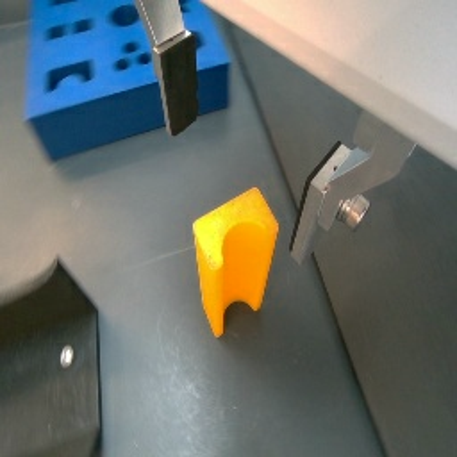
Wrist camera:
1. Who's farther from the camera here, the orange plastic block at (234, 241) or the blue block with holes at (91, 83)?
blue block with holes
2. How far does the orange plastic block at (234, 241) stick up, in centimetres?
10.0
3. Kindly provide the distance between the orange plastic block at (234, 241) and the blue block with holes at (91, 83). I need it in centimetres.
23.8
